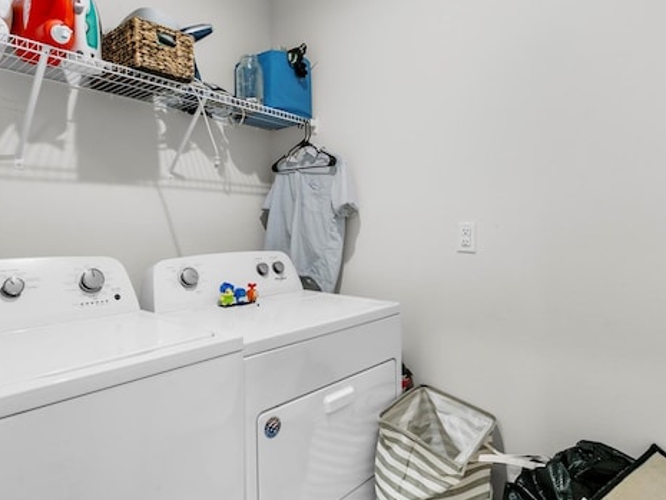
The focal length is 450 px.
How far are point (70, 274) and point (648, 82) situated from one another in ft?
5.84

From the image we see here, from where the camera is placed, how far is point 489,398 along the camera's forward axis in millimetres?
1718

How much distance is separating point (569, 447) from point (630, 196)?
818mm

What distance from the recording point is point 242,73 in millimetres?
2068

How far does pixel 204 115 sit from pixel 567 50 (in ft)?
4.46

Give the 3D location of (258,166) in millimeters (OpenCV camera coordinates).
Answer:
(-384, -427, 2277)

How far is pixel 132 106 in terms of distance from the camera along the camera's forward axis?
1.74 meters

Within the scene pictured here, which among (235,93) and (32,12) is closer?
(32,12)

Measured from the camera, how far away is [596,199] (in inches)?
58.2

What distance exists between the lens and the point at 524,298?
1.62 metres

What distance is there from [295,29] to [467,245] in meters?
1.40

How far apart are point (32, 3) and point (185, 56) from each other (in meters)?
0.47

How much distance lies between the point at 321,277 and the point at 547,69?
46.4 inches

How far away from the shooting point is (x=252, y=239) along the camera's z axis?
88.4 inches

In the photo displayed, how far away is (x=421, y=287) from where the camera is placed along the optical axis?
1871 mm

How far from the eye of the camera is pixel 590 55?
147cm

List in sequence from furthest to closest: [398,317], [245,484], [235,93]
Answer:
[235,93] → [398,317] → [245,484]

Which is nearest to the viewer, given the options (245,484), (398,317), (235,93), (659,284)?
(245,484)

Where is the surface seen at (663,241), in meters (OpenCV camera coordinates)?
(0.95, -0.03, 1.38)

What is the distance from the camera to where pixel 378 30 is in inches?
76.7

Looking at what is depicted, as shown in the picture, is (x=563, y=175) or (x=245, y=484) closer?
(x=245, y=484)

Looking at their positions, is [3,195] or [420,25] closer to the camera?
[3,195]

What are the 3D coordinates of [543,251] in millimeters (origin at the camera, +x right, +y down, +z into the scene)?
(702, 1, 1580)
